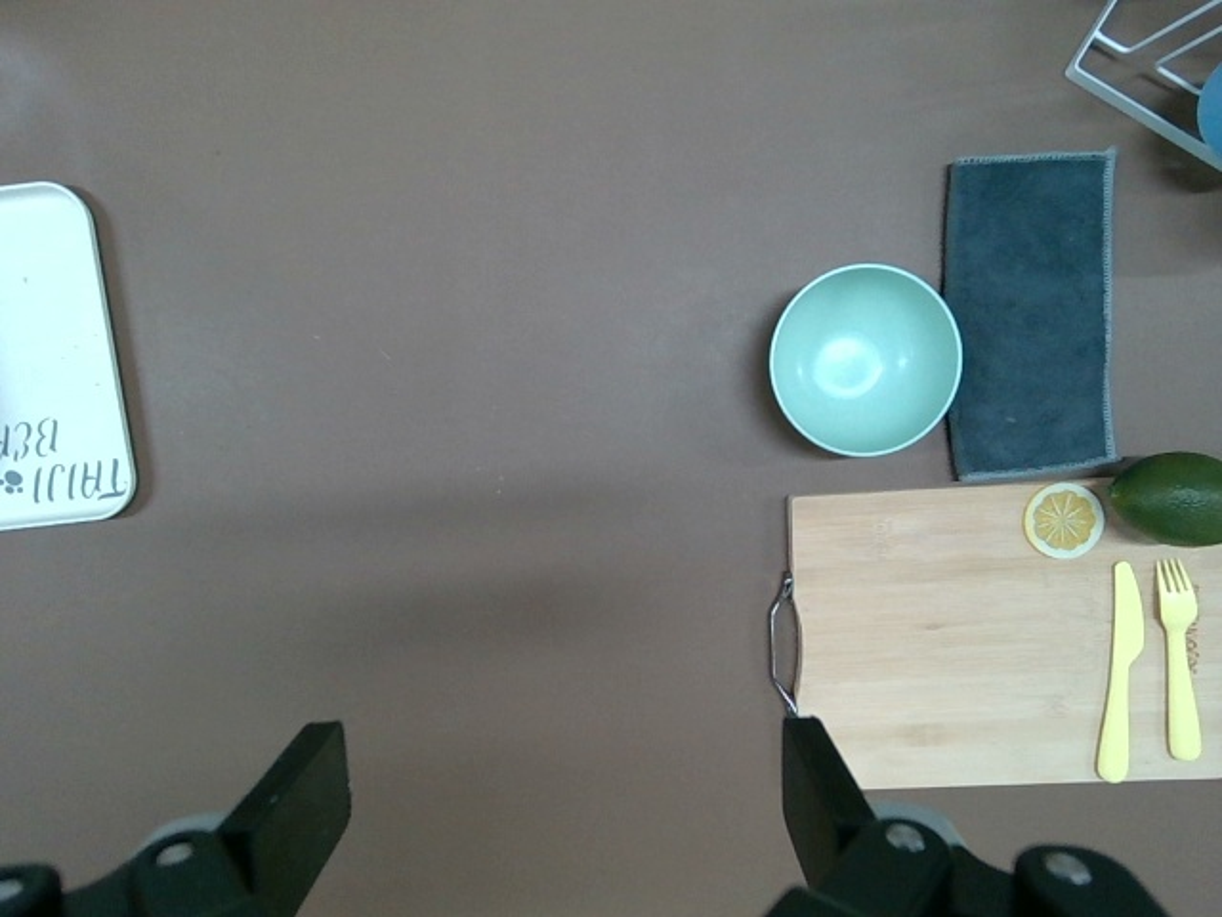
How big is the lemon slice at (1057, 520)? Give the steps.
Physical size ≈ 5.9 cm
Edge pixels: (1024, 520), (1102, 520)
Apparent size = 1102 - 1024 = 78 px
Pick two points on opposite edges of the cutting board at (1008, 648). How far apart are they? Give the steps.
Physical size ≈ 23.6 cm
Edge pixels: (1004, 486), (1012, 784)
Apparent size = √((1012 - 1004)² + (784 - 486)²) = 298 px
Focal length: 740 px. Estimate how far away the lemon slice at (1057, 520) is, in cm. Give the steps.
Depth = focal length × physical size / apparent size = 740 × 5.9 / 78 = 56.0 cm
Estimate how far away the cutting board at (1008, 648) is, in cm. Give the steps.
Depth = focal length × physical size / apparent size = 740 × 23.6 / 298 = 58.6 cm
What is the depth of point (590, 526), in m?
0.584
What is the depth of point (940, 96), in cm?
54.9
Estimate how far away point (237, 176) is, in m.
0.572
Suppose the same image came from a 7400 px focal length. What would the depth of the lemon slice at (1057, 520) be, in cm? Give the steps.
Depth = focal length × physical size / apparent size = 7400 × 5.9 / 78 = 559.7 cm
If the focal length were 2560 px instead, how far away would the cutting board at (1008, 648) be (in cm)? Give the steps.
Depth = focal length × physical size / apparent size = 2560 × 23.6 / 298 = 202.7 cm
